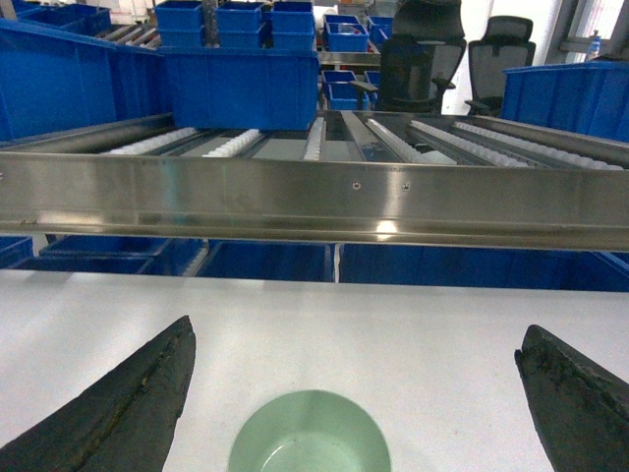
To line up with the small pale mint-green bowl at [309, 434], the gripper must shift left.
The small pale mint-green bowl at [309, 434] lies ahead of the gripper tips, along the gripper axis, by 5.5 in.
